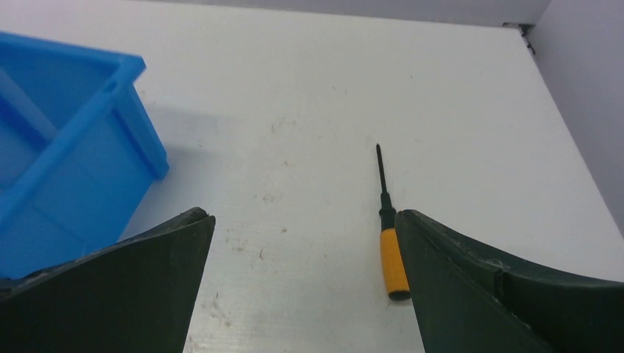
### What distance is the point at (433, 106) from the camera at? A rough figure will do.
The point at (433, 106) sits about 38 centimeters away.

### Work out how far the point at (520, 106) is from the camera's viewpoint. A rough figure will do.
Its depth is about 38 centimeters.

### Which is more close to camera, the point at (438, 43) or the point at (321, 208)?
The point at (321, 208), by the look of it.

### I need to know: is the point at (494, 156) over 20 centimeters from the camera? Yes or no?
Yes.

